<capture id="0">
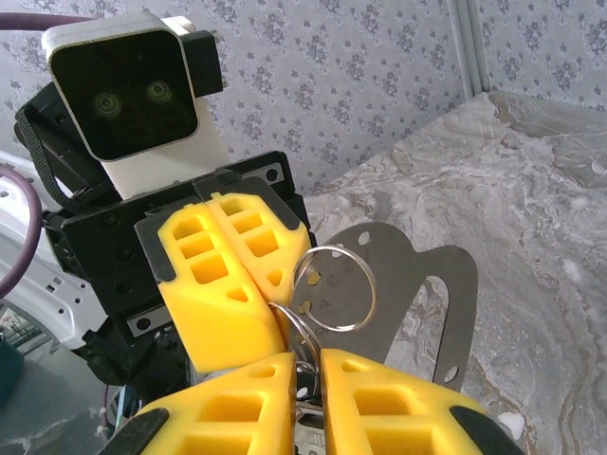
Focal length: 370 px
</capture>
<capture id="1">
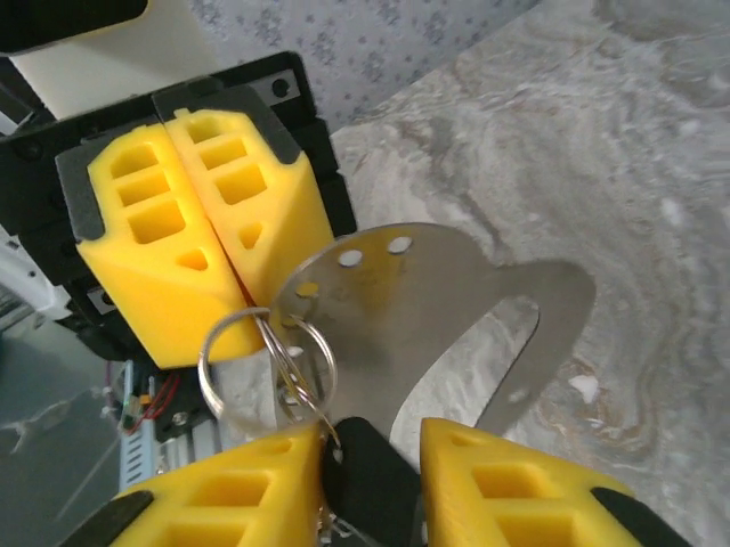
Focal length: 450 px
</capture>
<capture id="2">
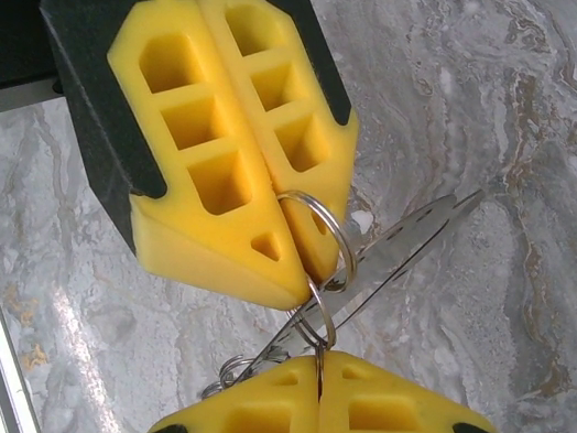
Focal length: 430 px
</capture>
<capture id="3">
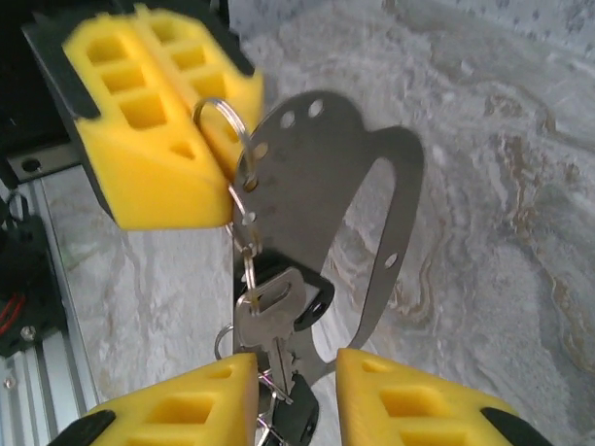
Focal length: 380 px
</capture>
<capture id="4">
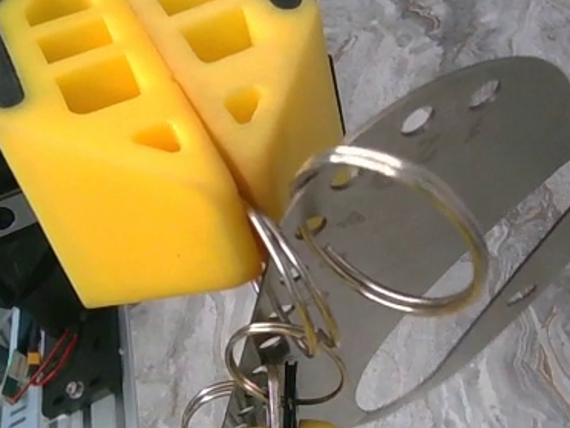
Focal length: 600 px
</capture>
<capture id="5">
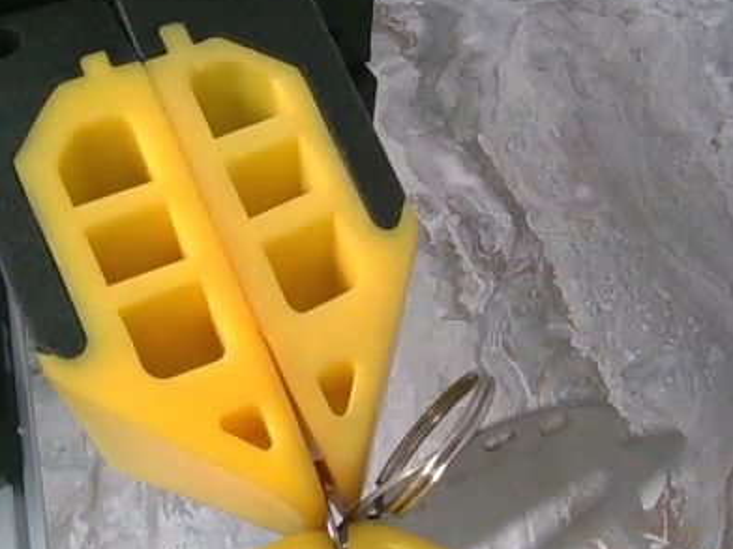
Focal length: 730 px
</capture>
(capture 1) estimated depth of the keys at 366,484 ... 8.5 cm.
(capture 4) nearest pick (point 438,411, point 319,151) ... Point 319,151.
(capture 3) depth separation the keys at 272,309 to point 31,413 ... 24.3 cm.
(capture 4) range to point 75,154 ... 7.4 cm.
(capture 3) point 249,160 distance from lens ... 8.9 cm.
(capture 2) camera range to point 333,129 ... 9.2 cm.
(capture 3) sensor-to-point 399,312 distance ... 35.4 cm.
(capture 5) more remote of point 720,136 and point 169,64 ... Point 720,136.
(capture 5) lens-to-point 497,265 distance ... 43.0 cm.
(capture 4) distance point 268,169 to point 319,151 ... 1.7 cm.
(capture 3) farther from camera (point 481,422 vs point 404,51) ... Point 404,51.
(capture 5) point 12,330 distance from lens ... 50.3 cm.
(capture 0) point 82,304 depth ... 40.5 cm.
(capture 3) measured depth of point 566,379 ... 29.9 cm.
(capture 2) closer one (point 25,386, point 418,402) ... Point 418,402.
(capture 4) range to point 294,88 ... 8.0 cm.
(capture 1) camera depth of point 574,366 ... 33.9 cm.
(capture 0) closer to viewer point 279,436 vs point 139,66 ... Point 279,436.
